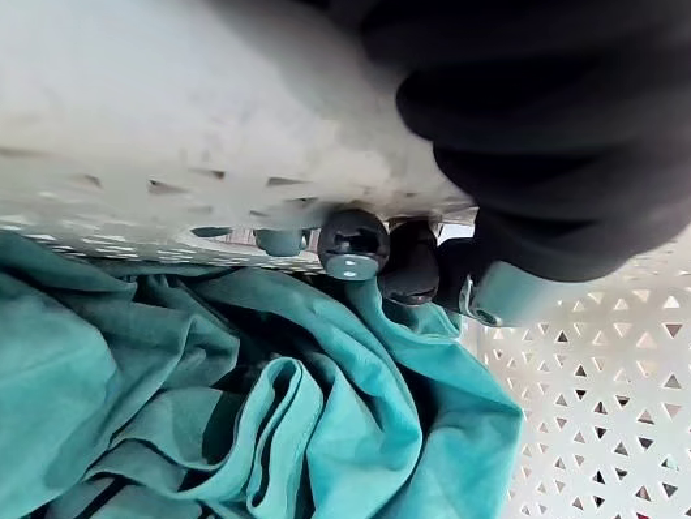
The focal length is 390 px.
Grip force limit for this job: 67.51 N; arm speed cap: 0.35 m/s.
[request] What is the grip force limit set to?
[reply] 67.51 N
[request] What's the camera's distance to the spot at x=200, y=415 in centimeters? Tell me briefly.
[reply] About 12.4 cm.
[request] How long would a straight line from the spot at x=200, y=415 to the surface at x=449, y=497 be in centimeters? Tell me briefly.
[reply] 9.1 cm or so.
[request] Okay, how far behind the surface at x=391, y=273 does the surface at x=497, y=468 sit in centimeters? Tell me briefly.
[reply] 4.2 cm farther.
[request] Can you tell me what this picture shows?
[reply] A close-up view of a black gripper at the side of a white perforated plastic basket with crumpled teal fabric in it.
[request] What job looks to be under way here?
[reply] Handling a laundry basket
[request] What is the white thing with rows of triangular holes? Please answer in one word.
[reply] Basket
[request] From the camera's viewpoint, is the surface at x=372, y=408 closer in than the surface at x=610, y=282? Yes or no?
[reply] yes
